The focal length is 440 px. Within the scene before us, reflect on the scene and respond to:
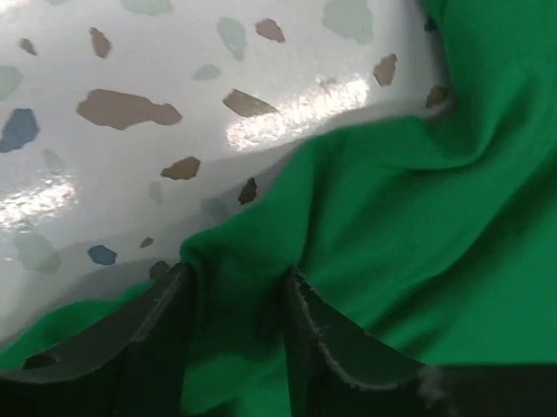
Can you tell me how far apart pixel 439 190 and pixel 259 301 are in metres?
0.076

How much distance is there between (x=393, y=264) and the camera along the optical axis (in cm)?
16.6

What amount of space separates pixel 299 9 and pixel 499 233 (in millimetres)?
120

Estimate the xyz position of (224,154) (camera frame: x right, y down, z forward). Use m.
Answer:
(-0.019, -0.019, 0.150)

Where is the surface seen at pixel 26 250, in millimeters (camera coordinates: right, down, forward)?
(-84, 14, 143)

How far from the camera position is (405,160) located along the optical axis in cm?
15.7

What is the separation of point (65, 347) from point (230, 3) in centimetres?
10.6

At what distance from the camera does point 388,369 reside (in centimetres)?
6.8

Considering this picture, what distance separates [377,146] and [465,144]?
3.1cm

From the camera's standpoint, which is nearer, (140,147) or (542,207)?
(140,147)

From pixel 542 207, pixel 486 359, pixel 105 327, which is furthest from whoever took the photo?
pixel 486 359

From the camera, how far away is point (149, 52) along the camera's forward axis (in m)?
0.131

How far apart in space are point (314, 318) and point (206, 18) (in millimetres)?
95

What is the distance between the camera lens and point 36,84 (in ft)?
0.412

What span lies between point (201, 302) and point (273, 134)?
6.4 centimetres

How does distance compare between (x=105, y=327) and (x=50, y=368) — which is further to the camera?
(x=105, y=327)

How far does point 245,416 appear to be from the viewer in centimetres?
17.2

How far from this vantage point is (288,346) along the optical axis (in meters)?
0.123

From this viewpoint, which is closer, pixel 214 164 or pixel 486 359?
pixel 214 164

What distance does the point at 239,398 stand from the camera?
16.8 cm

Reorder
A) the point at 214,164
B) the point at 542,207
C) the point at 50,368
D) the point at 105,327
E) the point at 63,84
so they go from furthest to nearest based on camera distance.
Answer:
the point at 542,207
the point at 214,164
the point at 63,84
the point at 105,327
the point at 50,368

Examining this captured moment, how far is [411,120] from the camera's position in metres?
0.161

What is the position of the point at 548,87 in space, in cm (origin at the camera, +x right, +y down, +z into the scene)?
(9.3, -4.2, 15.3)
